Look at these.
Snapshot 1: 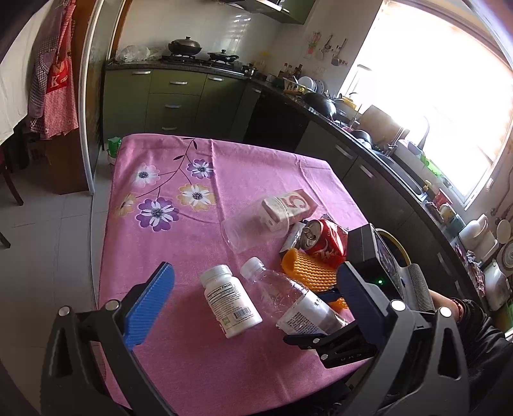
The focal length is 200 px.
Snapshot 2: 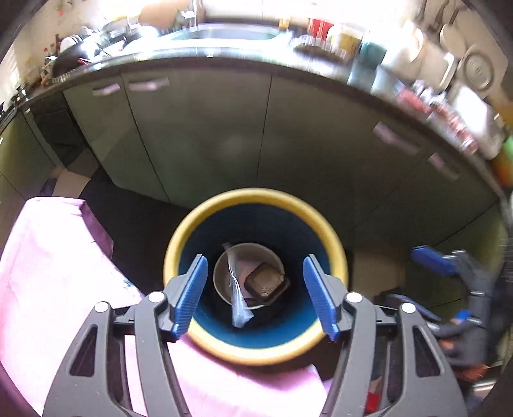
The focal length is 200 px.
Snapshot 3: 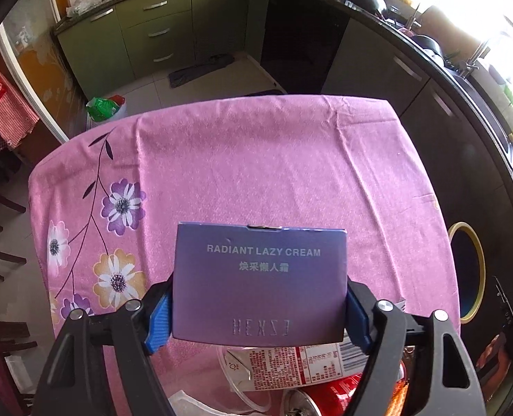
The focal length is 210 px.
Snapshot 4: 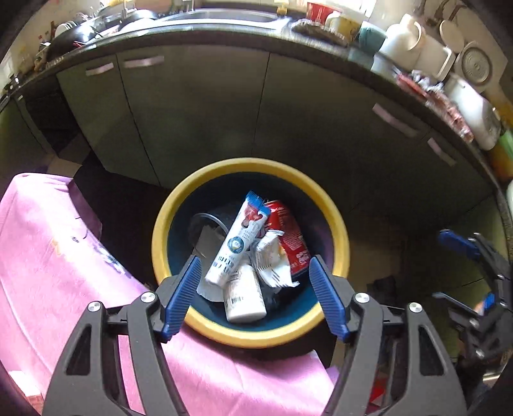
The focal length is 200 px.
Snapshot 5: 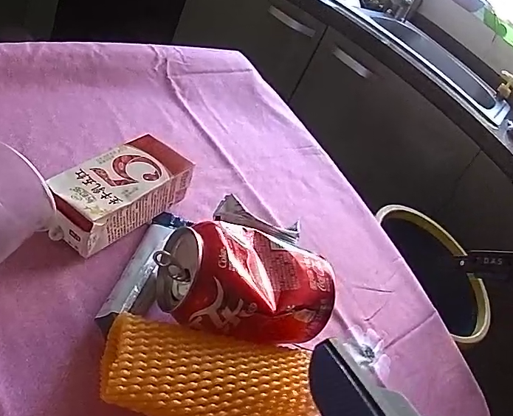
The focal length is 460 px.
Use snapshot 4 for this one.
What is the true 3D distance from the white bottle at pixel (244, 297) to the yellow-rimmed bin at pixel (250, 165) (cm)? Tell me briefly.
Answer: 17.0 centimetres
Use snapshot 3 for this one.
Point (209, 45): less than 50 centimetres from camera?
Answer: no
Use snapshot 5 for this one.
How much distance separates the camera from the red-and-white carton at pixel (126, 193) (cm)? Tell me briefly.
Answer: Around 30.7 centimetres.
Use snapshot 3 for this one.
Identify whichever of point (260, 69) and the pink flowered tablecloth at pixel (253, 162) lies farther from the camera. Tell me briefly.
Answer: Point (260, 69).
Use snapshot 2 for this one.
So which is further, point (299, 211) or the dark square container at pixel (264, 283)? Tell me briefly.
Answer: the dark square container at pixel (264, 283)
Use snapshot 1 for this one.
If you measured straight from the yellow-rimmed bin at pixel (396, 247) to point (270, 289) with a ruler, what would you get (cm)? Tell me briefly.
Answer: Best guess: 63.8 centimetres.
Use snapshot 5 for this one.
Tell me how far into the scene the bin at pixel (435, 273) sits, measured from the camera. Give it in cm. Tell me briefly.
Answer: Looks like 69.8 centimetres.
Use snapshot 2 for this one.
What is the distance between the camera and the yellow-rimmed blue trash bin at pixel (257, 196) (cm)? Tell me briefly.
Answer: Close to 28.3 centimetres.
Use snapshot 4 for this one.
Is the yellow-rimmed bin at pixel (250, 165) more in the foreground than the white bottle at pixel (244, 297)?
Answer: no
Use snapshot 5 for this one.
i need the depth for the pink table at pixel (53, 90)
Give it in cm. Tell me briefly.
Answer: Maybe 40.8 centimetres.
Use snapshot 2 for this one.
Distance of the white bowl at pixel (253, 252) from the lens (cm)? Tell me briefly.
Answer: About 39.3 centimetres.
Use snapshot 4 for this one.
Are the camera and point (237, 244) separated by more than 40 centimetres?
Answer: no
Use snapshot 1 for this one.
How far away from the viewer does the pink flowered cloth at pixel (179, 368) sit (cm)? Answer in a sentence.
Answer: I'd say 15.2 centimetres.
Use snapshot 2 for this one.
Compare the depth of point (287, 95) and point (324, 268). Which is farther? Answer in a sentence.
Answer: That would be point (287, 95).
